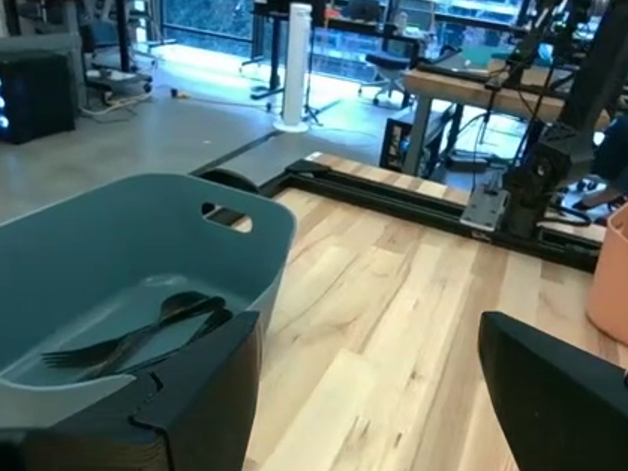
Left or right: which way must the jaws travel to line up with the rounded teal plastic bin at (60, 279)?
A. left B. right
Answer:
A
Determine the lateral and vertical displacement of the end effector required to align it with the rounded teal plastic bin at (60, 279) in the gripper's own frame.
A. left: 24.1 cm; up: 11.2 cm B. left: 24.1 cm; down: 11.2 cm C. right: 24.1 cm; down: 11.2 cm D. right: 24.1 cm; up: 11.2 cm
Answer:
B
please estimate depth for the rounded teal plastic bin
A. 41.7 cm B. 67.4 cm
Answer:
A
